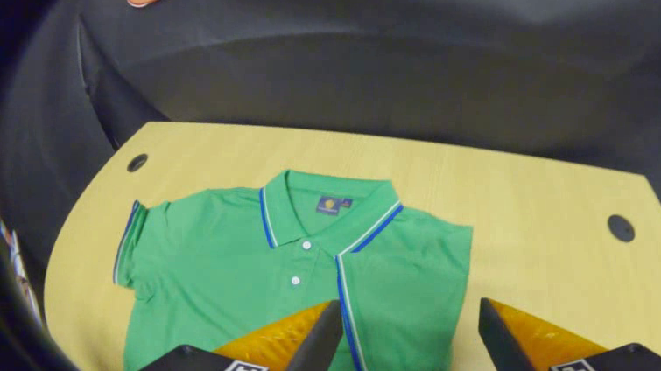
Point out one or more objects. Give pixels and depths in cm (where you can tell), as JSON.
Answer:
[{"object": "sleeve", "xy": [135, 244]}, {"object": "wooden table", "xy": [546, 214], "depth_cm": 28.0}]

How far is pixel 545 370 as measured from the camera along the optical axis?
5.3 centimetres

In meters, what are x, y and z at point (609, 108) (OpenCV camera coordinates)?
(0.391, -0.137, 0.238)

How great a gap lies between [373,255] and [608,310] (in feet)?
0.94

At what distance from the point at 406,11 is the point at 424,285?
0.35m

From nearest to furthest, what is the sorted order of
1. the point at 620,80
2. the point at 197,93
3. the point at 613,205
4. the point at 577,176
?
1. the point at 620,80
2. the point at 613,205
3. the point at 577,176
4. the point at 197,93

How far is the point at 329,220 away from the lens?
0.32 m

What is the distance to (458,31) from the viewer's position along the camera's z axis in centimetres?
26.4

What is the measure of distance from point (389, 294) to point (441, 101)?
0.29 meters

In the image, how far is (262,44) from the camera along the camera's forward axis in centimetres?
36.2

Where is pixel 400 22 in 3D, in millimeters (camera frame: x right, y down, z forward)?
(70, -228, 282)

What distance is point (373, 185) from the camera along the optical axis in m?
0.35

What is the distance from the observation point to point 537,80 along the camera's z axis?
0.883 ft

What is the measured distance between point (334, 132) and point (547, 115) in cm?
33.8

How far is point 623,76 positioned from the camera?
19.0cm

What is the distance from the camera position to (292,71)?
0.39 m

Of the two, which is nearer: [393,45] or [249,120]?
[393,45]

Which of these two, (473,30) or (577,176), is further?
(577,176)
